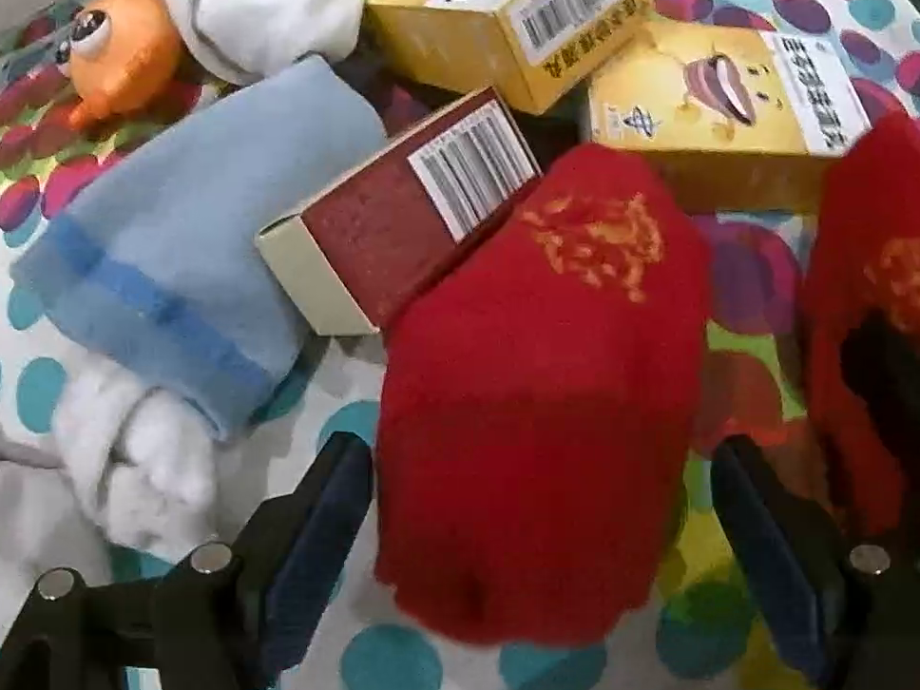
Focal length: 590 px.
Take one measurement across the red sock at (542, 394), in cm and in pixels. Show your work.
Real size ≈ 6.1 cm
Edge pixels: (385, 378), (695, 411)
Size in pixels = √((695 - 385)² + (411 - 378)²) = 312 px
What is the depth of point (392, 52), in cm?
15.8
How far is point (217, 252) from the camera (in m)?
0.109
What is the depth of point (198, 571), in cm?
6.5
